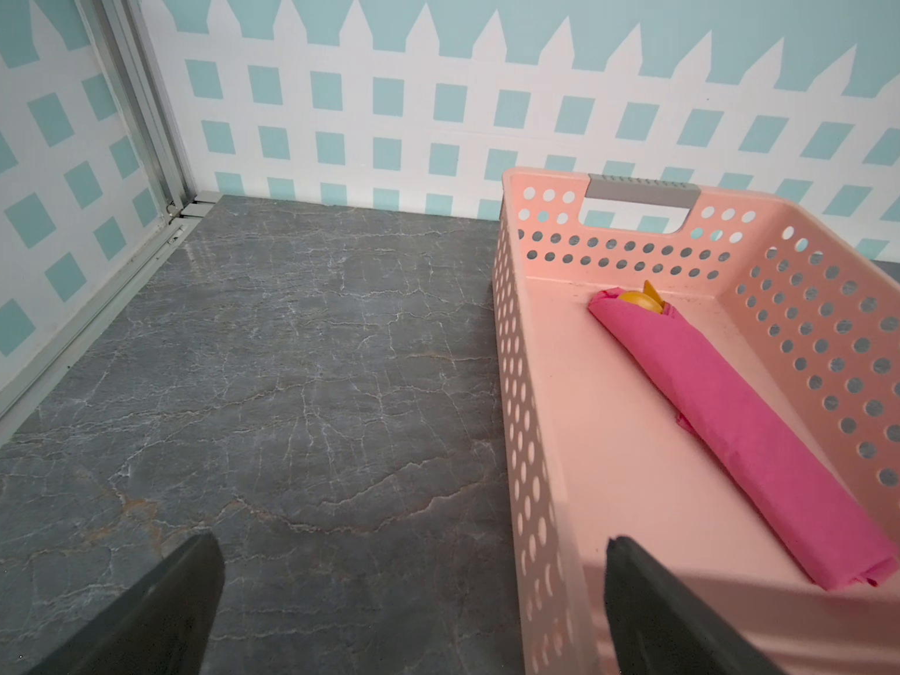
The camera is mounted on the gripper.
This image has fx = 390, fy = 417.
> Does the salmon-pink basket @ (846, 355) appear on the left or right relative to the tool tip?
Right.
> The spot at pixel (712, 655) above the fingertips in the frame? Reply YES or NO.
NO.
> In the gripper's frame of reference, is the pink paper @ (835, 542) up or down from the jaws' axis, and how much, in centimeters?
Down 7.3 cm.
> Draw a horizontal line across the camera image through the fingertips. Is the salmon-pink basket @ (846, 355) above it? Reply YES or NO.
YES.
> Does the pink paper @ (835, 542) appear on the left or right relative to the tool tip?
Right.
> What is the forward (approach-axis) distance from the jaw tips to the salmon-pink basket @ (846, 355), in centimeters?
13.5 cm.
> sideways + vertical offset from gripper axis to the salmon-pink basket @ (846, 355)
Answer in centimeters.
Right 25.8 cm, down 2.3 cm.
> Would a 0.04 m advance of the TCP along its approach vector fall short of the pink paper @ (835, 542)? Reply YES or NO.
YES.
